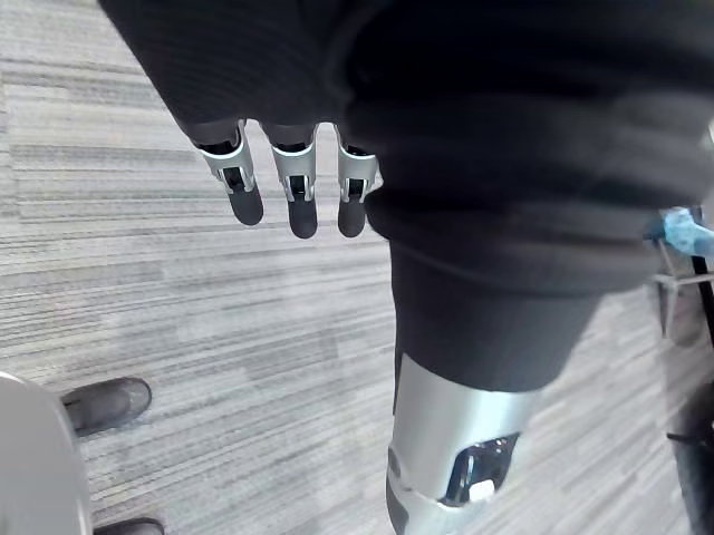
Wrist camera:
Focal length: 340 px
Question: How far off is pixel (169, 380) from whoever took this picture?
Answer: ~20.7 inches

Question: How far off is pixel (44, 217) from whoever took this picture?
Answer: ~18.7 inches

Question: How far off is the blue scrap @ (678, 227) from whoever took this picture?
Answer: ~41.5 inches

Question: How far off is pixel (348, 389) from whoever took this picture?
Answer: ~26.8 inches

Question: How far off is pixel (210, 450) from whoever took this picture?
Answer: ~21.3 inches

